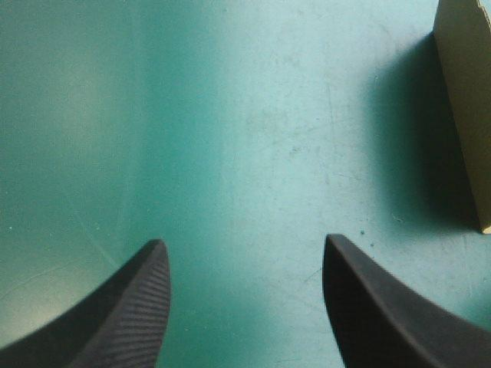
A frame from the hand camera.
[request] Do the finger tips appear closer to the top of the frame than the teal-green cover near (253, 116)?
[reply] No.
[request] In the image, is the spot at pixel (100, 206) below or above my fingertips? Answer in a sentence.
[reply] The spot at pixel (100, 206) appears above the fingertips in the image.
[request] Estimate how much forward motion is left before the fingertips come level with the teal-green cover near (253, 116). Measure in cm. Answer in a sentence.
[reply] The teal-green cover near (253, 116) lies ahead of the gripper tips, along the gripper axis, by 20 centimetres.
